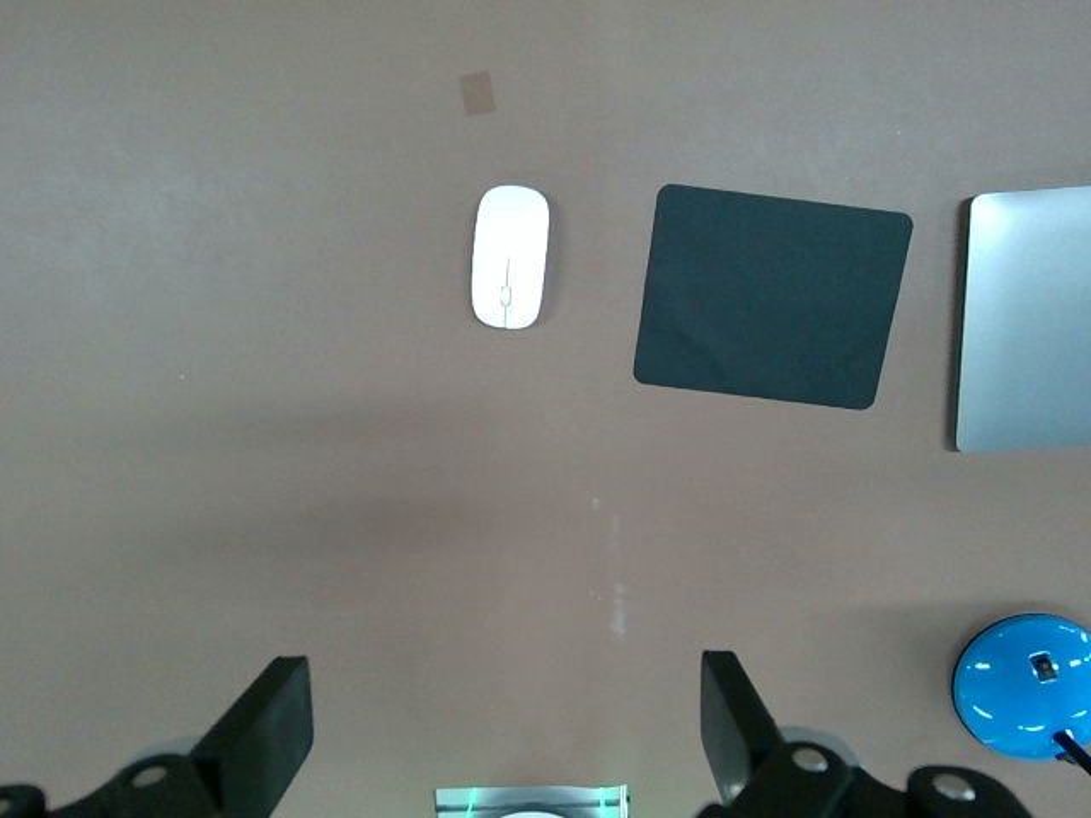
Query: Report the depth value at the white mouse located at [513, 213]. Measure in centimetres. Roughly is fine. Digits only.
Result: 52
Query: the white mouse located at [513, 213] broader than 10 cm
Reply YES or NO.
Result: NO.
